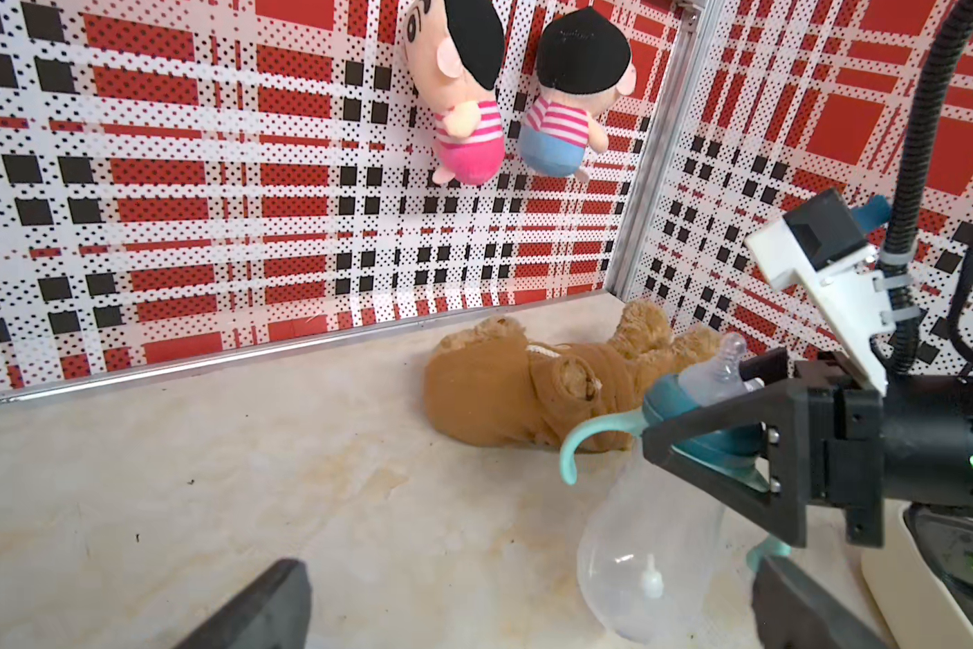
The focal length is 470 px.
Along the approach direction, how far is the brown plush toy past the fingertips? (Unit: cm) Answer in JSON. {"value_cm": 28.6}
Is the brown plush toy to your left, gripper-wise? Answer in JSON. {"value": true}
